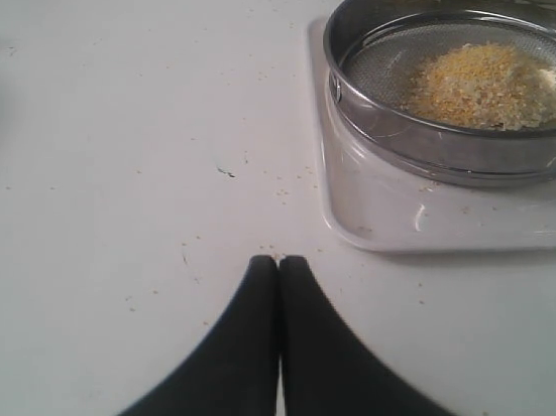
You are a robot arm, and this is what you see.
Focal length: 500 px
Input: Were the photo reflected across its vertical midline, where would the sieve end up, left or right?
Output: left
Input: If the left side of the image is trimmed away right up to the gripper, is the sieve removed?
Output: no
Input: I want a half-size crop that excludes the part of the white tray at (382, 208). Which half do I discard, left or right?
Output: right
